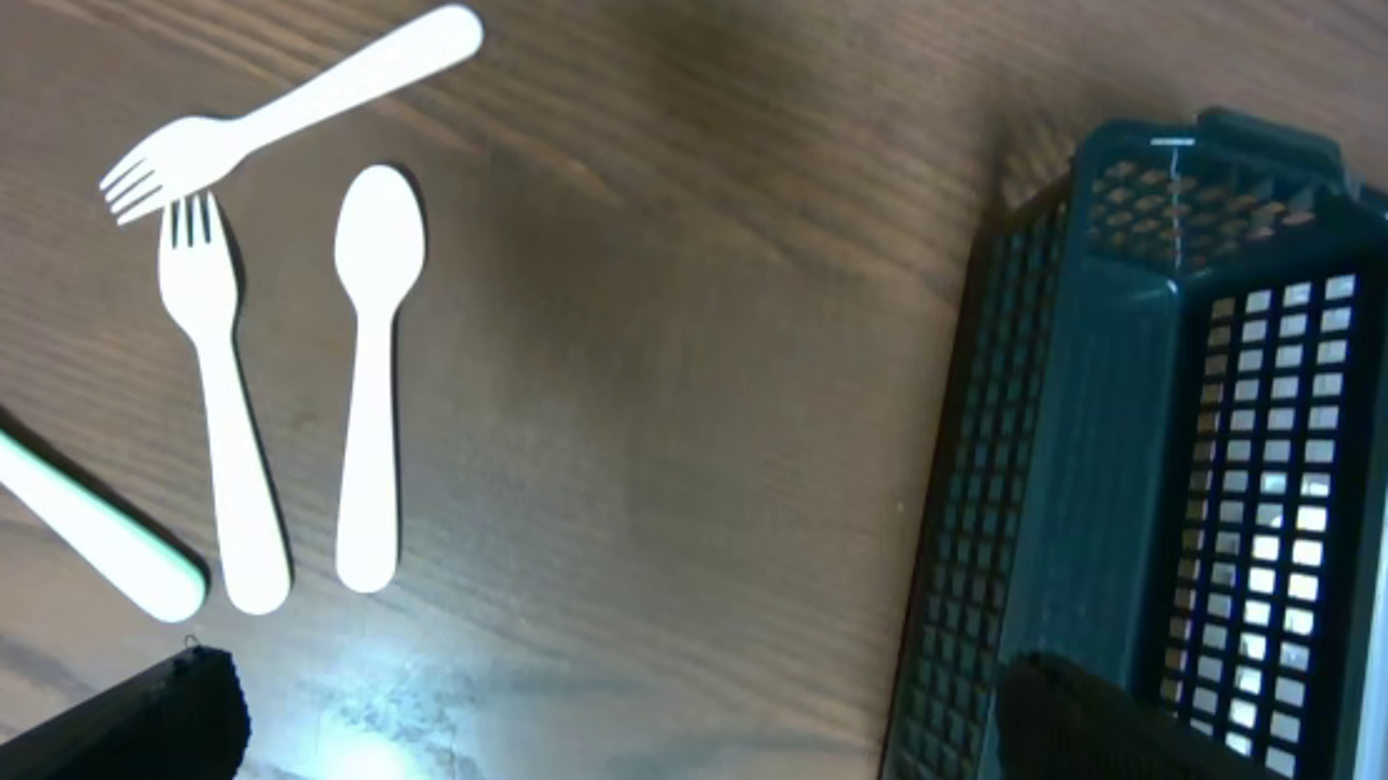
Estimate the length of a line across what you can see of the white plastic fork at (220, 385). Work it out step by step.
Physical size ≈ 16.1 cm
Opposite edges: (180, 201), (270, 611)
Apparent size = sqrt((270 - 180)^2 + (611 - 201)^2) = 420 px
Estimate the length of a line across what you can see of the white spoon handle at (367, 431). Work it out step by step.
Physical size ≈ 10.8 cm
Opposite edges: (367, 313), (367, 591)
Apparent size = 591 - 313 = 278 px
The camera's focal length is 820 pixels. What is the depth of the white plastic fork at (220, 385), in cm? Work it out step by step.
Depth = focal length * physical size / apparent size = 820 * 16.1 / 420 = 31.4 cm
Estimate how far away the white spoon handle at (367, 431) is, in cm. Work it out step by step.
Depth = focal length * physical size / apparent size = 820 * 10.8 / 278 = 31.9 cm
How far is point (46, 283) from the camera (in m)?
0.306
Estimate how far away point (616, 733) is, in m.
0.320
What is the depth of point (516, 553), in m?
0.320
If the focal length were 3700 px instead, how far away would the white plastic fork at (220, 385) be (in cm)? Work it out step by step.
Depth = focal length * physical size / apparent size = 3700 * 16.1 / 420 = 141.8 cm
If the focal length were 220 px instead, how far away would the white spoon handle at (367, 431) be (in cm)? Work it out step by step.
Depth = focal length * physical size / apparent size = 220 * 10.8 / 278 = 8.5 cm
